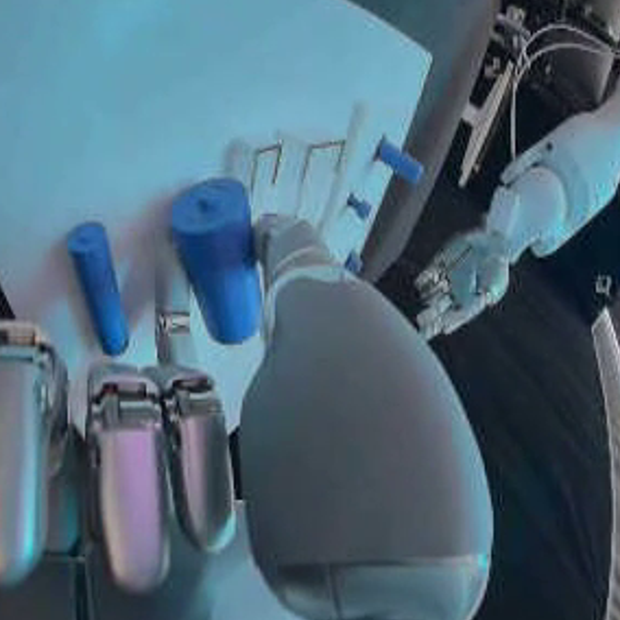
Input: Estimate depth: the board seen at (112, 55). A rough figure will do. Reply in plain English.
Output: Around 6 cm.
Input: What depth would a depth sensor at the camera report for the point at (20, 167)? A rough figure will do. Reply in plain English.
Output: 5 cm or so.
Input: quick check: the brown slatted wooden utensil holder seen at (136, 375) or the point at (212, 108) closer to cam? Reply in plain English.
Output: I can't tell, because I don't see any brown slatted wooden utensil holder.
Input: How far is the point at (49, 241) from where the picture was taken? A rough figure will do. Reply in plain English.
Output: 7 cm.
